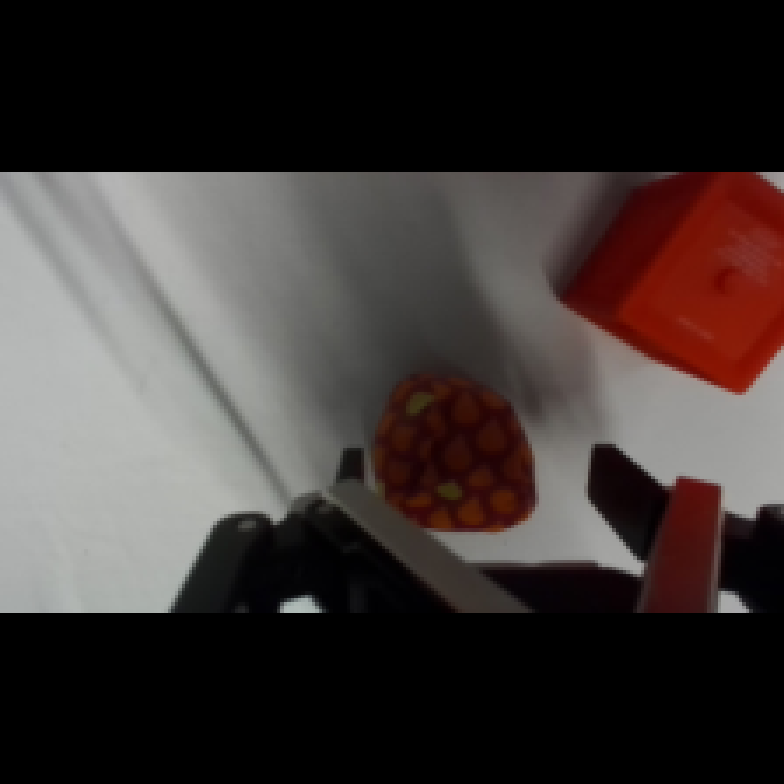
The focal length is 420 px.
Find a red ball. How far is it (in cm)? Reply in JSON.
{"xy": [453, 456], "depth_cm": 16.0}
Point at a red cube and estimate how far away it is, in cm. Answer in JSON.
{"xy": [691, 281], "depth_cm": 13.9}
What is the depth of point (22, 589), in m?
0.231
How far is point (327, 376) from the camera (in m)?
0.196
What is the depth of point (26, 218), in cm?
17.8
